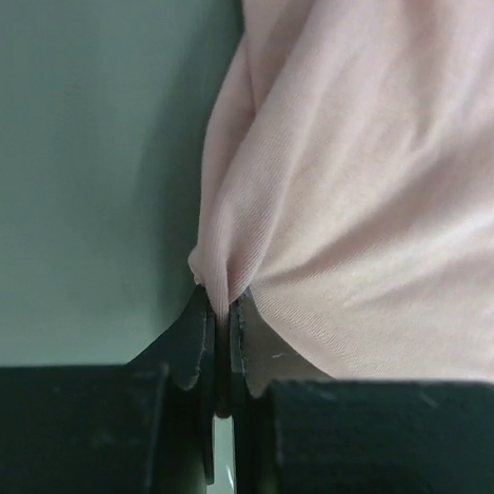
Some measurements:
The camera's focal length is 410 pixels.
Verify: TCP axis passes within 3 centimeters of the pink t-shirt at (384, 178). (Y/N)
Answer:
N
